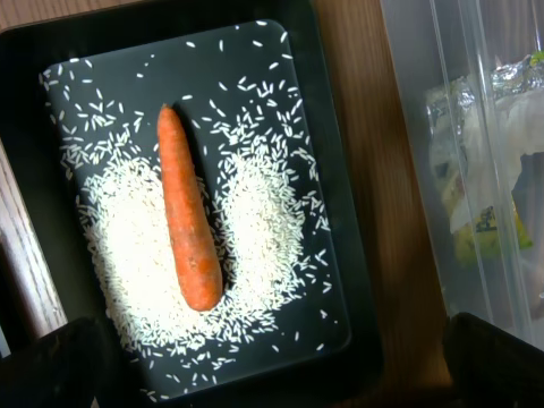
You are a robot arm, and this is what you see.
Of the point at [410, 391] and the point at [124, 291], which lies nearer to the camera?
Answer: the point at [124, 291]
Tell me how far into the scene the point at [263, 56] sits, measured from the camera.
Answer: roughly 247 millimeters
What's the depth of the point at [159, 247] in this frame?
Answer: roughly 257 millimeters
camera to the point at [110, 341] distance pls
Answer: roughly 258 millimeters
